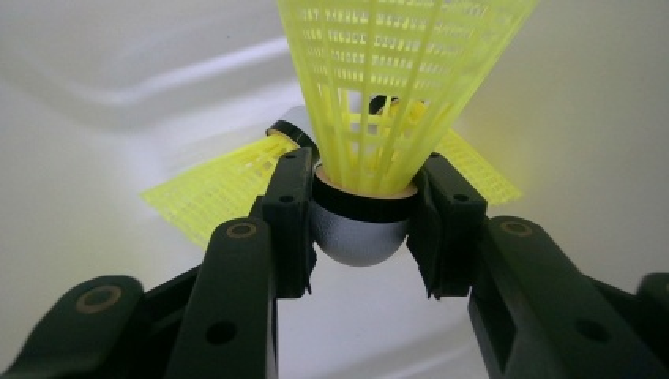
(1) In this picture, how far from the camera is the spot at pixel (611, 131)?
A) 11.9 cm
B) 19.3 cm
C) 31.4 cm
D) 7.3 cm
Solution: B
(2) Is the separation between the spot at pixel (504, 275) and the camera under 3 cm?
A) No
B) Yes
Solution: A
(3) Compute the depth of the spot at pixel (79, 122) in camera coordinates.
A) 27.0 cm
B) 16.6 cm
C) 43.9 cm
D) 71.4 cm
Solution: B
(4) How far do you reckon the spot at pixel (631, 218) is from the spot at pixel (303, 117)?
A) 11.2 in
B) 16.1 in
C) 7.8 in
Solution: C
